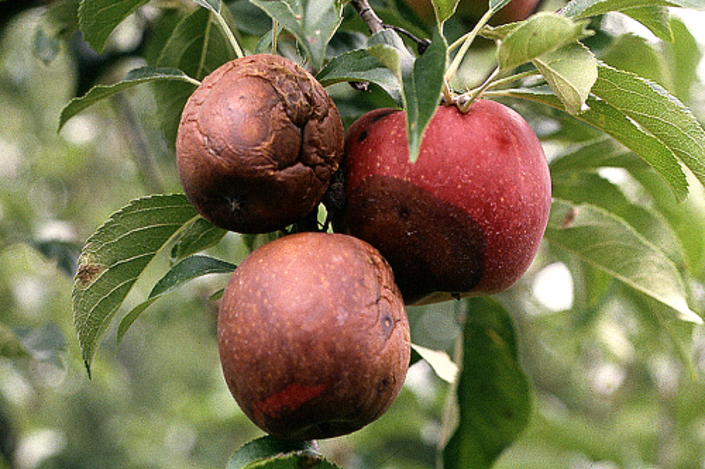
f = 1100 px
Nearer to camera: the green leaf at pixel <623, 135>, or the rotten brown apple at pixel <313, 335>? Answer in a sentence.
The rotten brown apple is closer.
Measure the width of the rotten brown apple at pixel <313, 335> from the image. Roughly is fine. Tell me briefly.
Probably around 7 cm.
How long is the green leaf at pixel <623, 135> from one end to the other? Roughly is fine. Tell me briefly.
Roughly 8 cm at its longest.
